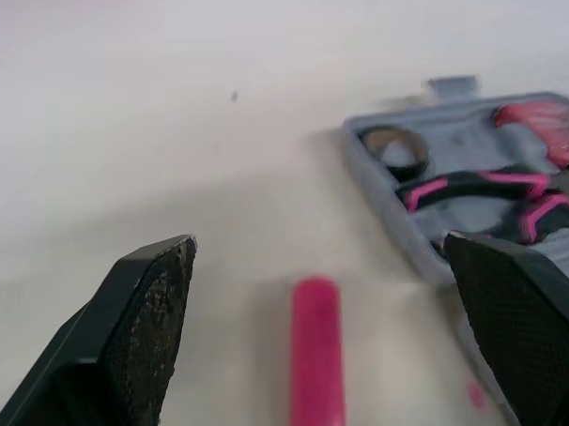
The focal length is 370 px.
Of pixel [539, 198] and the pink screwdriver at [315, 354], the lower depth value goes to the pink screwdriver at [315, 354].
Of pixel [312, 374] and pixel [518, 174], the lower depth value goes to pixel [312, 374].
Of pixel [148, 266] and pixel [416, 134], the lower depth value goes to pixel [148, 266].
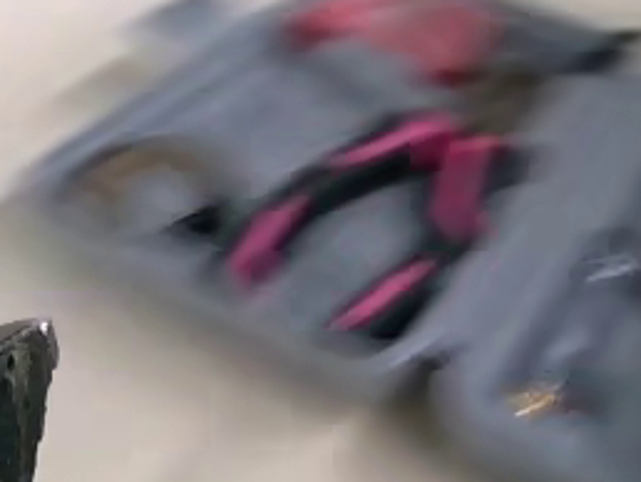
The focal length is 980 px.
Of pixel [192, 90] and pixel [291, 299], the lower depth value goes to pixel [291, 299].
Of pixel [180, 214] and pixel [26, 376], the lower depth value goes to pixel [26, 376].
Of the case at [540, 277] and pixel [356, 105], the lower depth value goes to the case at [540, 277].
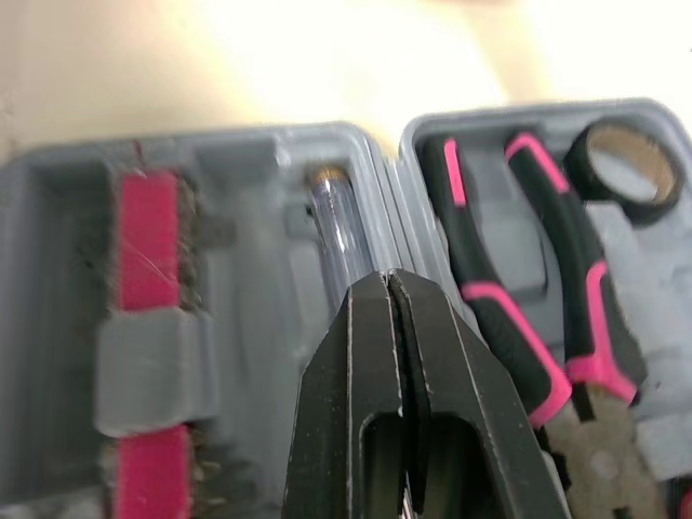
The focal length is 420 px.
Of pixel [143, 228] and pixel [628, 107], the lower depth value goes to pixel [143, 228].
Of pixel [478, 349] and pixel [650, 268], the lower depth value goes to pixel [478, 349].
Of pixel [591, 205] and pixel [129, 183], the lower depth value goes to pixel [129, 183].
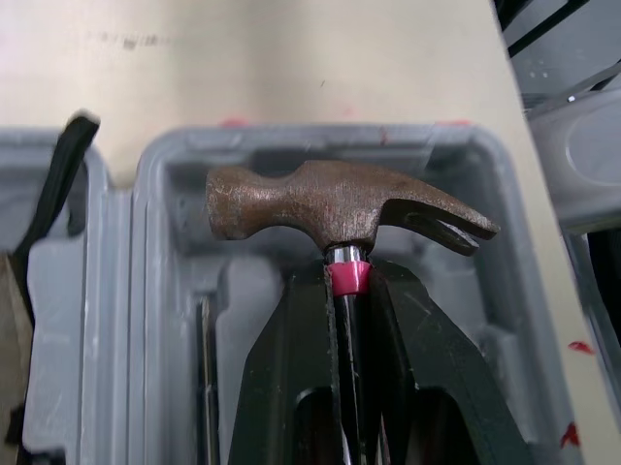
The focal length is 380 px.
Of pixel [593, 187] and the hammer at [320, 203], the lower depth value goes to the hammer at [320, 203].
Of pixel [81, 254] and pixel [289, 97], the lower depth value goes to pixel [81, 254].
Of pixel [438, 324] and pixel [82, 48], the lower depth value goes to pixel [438, 324].
